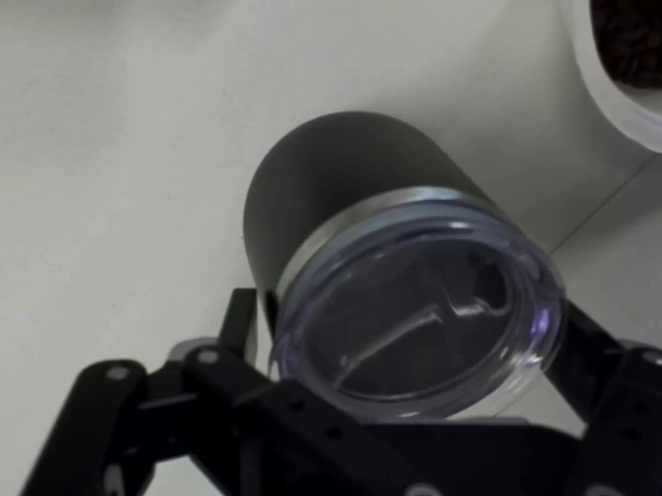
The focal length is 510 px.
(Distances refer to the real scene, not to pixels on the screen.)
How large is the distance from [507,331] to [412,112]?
11.7 cm

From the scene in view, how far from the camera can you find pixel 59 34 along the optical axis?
0.630ft

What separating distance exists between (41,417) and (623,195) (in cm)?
34.1

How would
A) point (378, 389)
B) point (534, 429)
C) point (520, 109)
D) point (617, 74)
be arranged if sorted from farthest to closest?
point (520, 109) → point (617, 74) → point (378, 389) → point (534, 429)

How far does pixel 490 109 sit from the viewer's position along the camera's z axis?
0.808 ft

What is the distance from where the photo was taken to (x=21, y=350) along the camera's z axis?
0.25 m

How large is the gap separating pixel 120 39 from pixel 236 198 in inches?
3.25

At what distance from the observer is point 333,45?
21.7cm

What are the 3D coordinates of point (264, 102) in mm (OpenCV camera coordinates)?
(-30, -64, 221)

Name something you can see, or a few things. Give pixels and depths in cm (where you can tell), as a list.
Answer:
- clear lid (412, 324)
- black cup (326, 186)
- white bowl (626, 111): 19.9 cm

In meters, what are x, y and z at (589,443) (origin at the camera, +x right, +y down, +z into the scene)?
(0.041, 0.031, 0.083)

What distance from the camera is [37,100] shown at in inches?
7.90

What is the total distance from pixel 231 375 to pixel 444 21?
18.4 centimetres

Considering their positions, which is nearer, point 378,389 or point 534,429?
point 534,429

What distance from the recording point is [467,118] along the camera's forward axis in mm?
246

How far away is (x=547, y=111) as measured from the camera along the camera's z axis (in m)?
0.25

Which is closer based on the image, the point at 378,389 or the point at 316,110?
the point at 378,389

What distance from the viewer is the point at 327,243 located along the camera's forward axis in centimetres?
14.3
